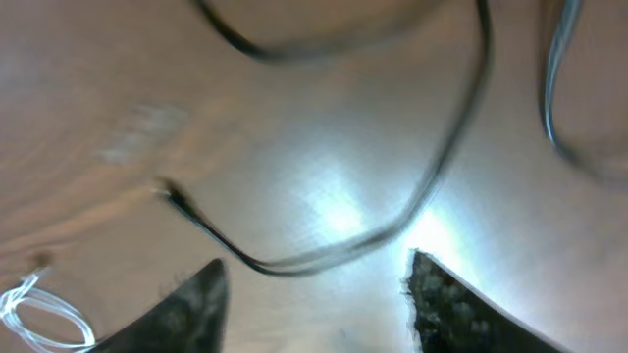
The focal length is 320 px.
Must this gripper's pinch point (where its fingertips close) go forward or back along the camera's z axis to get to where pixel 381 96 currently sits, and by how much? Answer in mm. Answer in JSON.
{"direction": "forward", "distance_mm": 88}

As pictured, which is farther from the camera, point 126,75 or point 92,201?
point 92,201

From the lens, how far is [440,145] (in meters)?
0.19

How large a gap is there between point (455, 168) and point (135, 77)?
21.0cm

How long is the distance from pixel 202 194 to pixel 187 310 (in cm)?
17.2

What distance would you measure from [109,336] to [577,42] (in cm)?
47.9

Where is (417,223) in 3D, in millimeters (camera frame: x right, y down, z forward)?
(73, 33, 218)

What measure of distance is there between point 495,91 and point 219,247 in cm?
22.2

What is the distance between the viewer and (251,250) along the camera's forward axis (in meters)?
0.26

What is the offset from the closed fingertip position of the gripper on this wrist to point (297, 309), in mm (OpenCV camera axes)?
(-11, 84, 186)

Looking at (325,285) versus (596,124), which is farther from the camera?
(325,285)

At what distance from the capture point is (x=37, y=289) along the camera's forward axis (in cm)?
33.3

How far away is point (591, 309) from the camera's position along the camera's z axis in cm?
22.9

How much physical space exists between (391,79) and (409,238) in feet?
0.37

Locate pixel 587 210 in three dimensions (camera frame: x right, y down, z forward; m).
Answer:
(0.171, 0.022, 0.194)

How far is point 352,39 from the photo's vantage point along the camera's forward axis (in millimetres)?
171

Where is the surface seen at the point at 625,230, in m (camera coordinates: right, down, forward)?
(0.196, 0.035, 0.197)

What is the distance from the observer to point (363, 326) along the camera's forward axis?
27.7 centimetres

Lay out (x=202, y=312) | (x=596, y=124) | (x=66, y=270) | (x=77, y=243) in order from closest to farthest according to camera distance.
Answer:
(x=202, y=312), (x=596, y=124), (x=77, y=243), (x=66, y=270)

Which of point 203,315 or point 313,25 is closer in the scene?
point 203,315

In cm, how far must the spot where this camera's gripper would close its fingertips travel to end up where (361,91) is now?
12.5

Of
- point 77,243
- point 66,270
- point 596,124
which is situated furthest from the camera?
point 66,270

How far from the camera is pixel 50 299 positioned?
0.34 m

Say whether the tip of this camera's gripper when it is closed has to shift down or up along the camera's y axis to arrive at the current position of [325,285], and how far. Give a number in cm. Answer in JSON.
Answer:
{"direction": "down", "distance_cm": 5.6}

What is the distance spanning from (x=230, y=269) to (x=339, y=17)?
211 mm

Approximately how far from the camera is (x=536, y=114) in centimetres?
17.3

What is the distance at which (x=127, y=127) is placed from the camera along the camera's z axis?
8.71 inches
